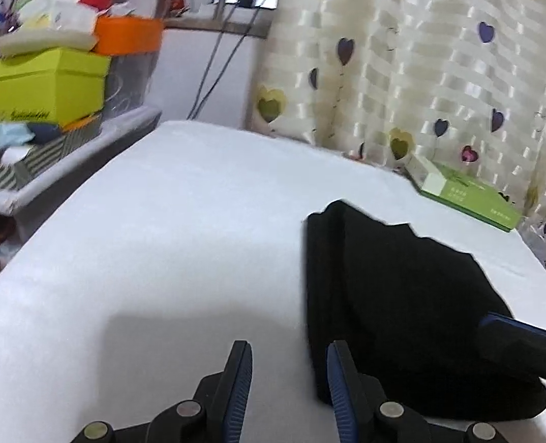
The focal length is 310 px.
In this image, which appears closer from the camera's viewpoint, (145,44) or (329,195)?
(329,195)

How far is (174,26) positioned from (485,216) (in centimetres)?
78.5

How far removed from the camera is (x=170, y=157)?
15.93 inches

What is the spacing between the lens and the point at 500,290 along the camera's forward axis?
1.045 ft

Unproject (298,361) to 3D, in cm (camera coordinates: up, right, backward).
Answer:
(-8.9, 1.6, -18.4)

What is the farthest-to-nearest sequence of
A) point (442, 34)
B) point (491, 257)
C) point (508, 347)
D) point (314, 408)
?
point (442, 34)
point (491, 257)
point (314, 408)
point (508, 347)

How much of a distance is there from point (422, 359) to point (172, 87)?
2.400 ft

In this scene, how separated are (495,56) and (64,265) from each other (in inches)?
33.25

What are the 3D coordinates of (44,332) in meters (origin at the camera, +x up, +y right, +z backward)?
(-0.064, -0.149, -0.153)

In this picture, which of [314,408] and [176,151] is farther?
[176,151]

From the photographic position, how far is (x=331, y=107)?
2.071 ft

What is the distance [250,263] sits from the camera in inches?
10.06

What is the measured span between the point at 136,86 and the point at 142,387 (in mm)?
661

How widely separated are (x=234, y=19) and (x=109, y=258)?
0.62m

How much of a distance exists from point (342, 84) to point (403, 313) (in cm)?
51.1

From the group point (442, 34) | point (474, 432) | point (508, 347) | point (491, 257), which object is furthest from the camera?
point (442, 34)

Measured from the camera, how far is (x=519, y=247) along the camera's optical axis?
0.47m

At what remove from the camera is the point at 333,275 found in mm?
245

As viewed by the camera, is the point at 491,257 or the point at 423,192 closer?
the point at 491,257

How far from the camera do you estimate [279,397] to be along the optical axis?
15.9 cm

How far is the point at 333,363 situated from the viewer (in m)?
0.10

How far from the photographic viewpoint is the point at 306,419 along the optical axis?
0.490 feet

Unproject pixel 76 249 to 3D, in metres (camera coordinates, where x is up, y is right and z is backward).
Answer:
(-0.017, -0.163, -0.221)
